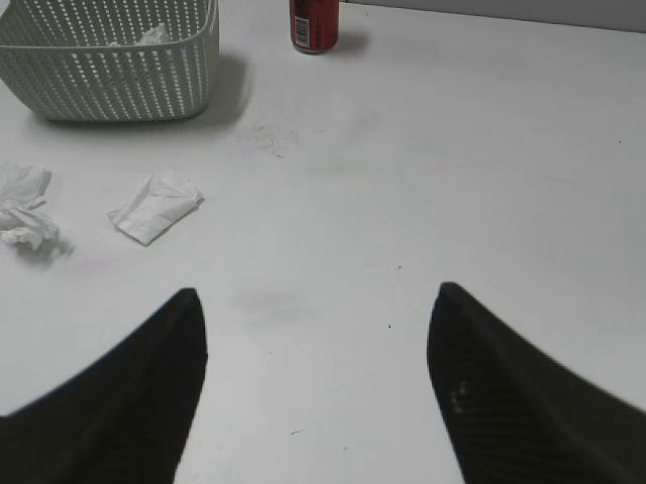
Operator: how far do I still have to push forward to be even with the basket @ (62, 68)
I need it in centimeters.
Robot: The basket @ (62, 68) is 34.4 cm ahead.
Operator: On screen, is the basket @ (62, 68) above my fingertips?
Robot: Yes.
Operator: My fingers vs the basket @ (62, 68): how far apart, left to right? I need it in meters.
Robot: 0.211 m to the left or so.
